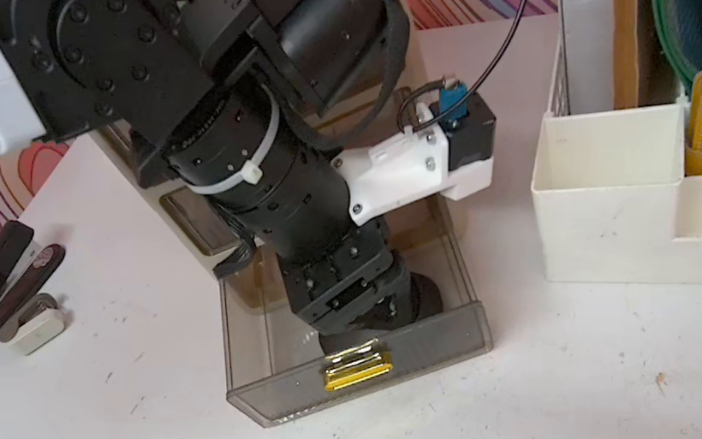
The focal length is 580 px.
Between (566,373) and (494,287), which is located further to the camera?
(494,287)

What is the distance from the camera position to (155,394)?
503 millimetres

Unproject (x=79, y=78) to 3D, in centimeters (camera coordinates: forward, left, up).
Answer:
(23.9, 10.7, 4.9)

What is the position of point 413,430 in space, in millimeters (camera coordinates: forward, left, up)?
(396, -44, -142)

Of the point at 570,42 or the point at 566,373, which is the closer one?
the point at 566,373

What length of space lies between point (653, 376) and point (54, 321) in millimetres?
565

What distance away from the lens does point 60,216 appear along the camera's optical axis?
2.470 ft

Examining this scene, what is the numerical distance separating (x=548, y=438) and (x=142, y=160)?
11.40 inches

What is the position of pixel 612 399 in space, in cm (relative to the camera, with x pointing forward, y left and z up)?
(36.2, -17.1, -11.0)

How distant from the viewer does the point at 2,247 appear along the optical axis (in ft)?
2.181

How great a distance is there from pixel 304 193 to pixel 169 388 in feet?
0.899

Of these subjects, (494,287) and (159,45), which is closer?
(159,45)

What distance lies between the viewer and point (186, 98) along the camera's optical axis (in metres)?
0.260

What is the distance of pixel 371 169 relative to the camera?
353 millimetres

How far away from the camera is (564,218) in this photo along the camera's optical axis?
0.394 m

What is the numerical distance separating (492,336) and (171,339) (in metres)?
0.303

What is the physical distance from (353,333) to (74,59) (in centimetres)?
23.6

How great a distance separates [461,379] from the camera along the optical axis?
0.408 m

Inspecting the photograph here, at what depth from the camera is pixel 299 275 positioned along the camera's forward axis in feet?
1.159

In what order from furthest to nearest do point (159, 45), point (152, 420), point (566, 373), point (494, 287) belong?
point (152, 420) > point (494, 287) > point (566, 373) > point (159, 45)

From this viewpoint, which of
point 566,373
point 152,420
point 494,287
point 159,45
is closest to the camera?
point 159,45

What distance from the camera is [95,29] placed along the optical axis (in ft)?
0.770

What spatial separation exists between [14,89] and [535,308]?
13.64 inches
